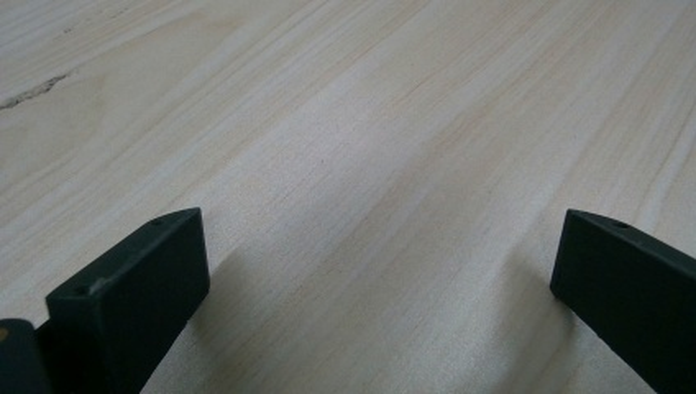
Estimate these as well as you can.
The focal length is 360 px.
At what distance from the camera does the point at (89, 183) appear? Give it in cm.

roughly 11.1 cm

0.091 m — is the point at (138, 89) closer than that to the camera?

no

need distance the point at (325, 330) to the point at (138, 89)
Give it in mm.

roughly 108 mm

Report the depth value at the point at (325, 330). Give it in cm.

roughly 9.3 cm

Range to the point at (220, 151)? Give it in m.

roughly 0.117 m

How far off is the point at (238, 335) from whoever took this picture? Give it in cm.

roughly 9.2 cm

